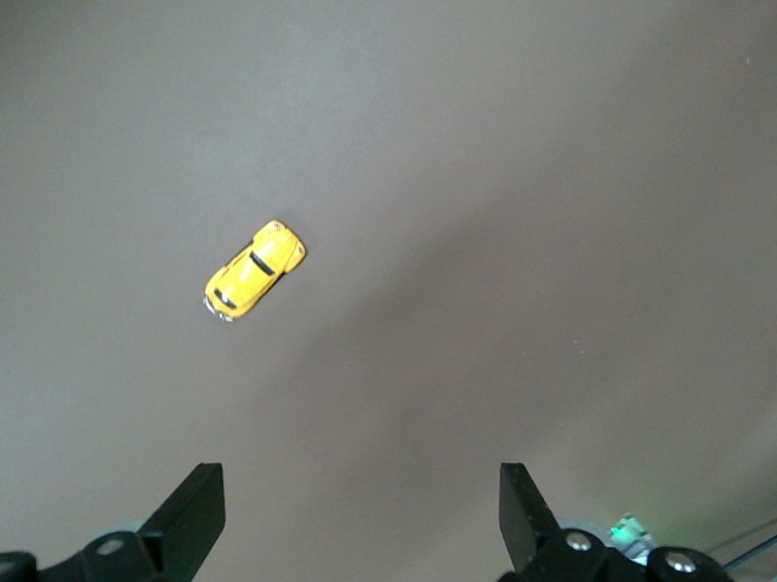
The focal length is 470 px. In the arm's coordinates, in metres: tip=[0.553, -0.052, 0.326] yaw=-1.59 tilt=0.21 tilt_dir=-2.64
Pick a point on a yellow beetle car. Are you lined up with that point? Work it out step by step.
Yellow beetle car: at (273, 254)
Spot straight below the gripper: (348, 272)
Gap right in the picture ≈ -0.069 m
Gap up in the picture ≈ 0.027 m
Picture right, in the arm's axes = (cos(yaw), sin(yaw)) = (cos(-1.59), sin(-1.59)) = (-0.019, -1.000)
Picture up, in the arm's axes = (-sin(yaw), cos(yaw)) = (1.000, -0.019)
Move = gap right × picture right + gap up × picture up = -0.069 × (-0.019, -1.000) + 0.027 × (1.000, -0.019) = (0.028, 0.068) m
New position = tip + move = (0.553, -0.052) + (0.028, 0.068) = (0.581, 0.016) m
Length of the move = √(0.028² + 0.068²) = 0.074 m
Lined up (within 0.02 m)? 0.074 ≥ 0.02, so no
